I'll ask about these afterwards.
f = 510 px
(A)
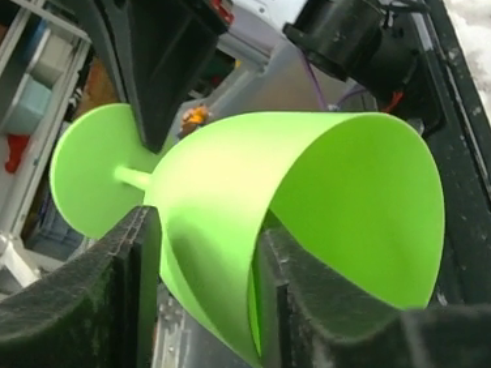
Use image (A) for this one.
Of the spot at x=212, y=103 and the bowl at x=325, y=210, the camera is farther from the spot at x=212, y=103.
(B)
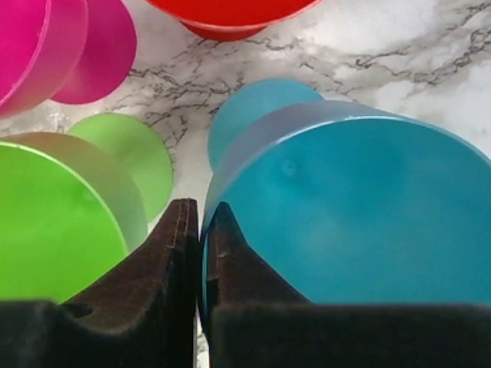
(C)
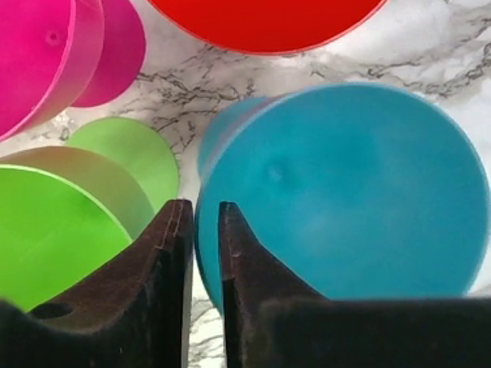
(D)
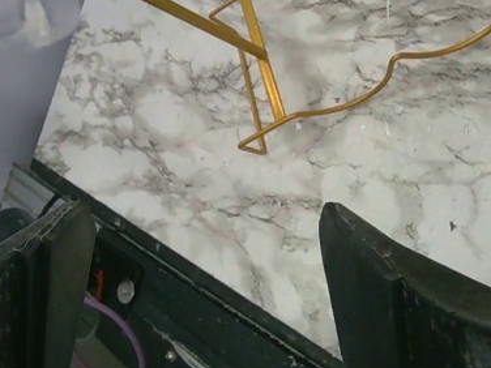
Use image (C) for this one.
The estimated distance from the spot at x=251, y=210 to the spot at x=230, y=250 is 100 millimeters.
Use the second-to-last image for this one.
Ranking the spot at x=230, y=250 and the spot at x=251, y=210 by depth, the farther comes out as the spot at x=251, y=210.
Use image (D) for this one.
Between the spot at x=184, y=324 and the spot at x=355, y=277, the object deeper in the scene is the spot at x=184, y=324.
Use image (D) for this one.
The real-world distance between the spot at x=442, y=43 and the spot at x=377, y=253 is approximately 371 millimeters.
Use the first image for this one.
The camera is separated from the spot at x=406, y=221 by 186 millimeters.
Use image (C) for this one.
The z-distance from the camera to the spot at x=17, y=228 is 215 millimeters.
